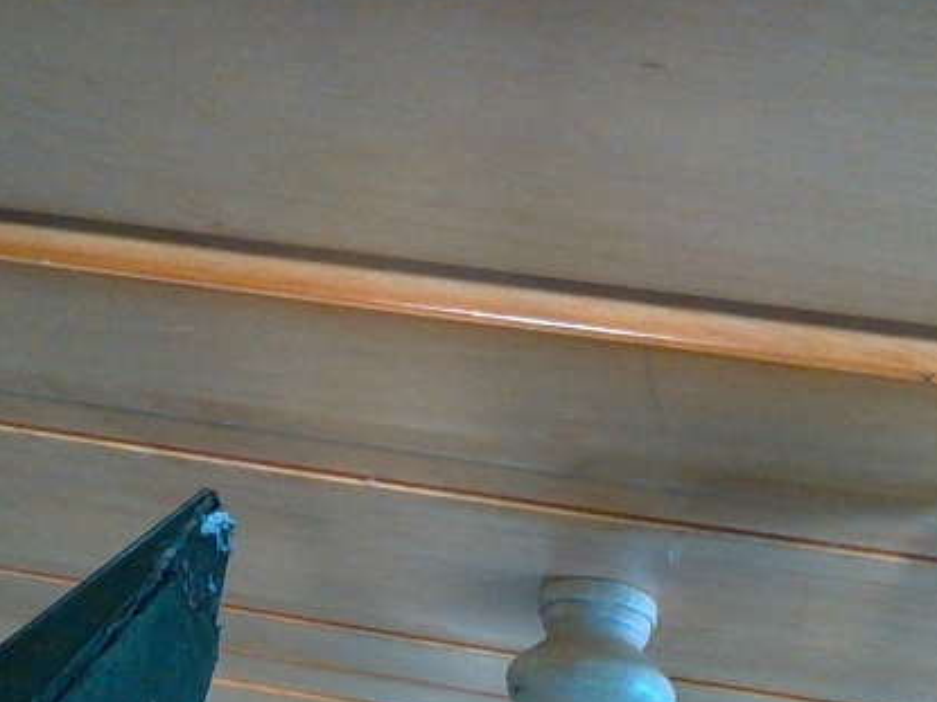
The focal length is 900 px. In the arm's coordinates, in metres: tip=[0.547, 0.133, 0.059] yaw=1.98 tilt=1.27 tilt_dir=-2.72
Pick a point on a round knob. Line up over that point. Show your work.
Round knob: pixel (588, 682)
Spot straight below the gripper: (573, 510)
Error right in the picture ≈ 0.003 m
Error up in the picture ≈ -0.006 m
Picture right, in the arm's axes = (cos(yaw), sin(yaw)) = (cos(1.98), sin(1.98)) = (-0.398, 0.917)
Picture up, in the arm's axes = (-sin(yaw), cos(yaw)) = (-0.917, -0.398)
Move = error right * picture right + error up * picture up = 0.003 * (-0.398, 0.917) + (-0.006) * (-0.917, -0.398) = (0.004, 0.005) m
New position = tip + move = (0.547, 0.133) + (0.004, 0.005) = (0.551, 0.138) m
Distance to move = sqrt(0.004^2 + 0.005^2) = 0.006 m
Lined up to begin with (within 0.02 m)? 0.006 < 0.02, so yes
